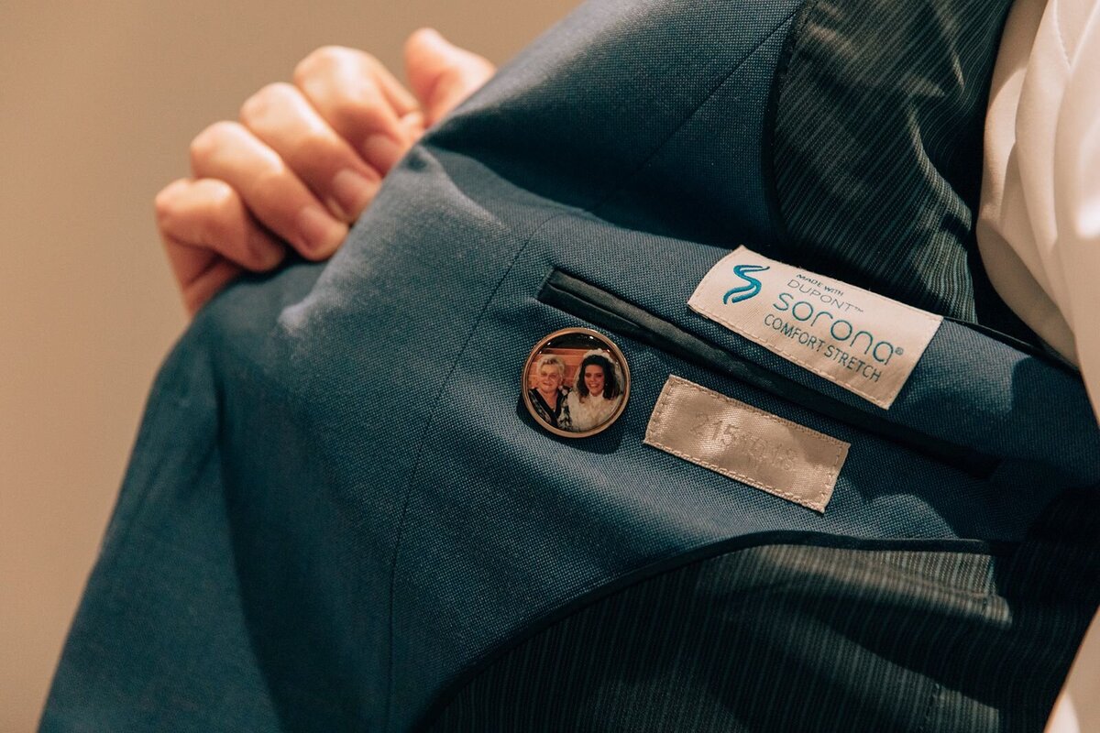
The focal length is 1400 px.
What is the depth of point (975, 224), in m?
0.322
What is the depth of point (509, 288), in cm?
33.1
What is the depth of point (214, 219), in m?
0.389
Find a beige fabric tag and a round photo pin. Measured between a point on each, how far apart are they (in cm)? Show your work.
Beige fabric tag: pixel (818, 322), depth ≈ 31.2 cm
Round photo pin: pixel (576, 382), depth ≈ 32.4 cm
Offset across the image ≈ 5.5 cm
Depth offset = 32.4 − 31.2 = 1.2 cm
Distance = √(offset across the image² + depth offset²) = √(5.5² + 1.2²) = 5.6 cm
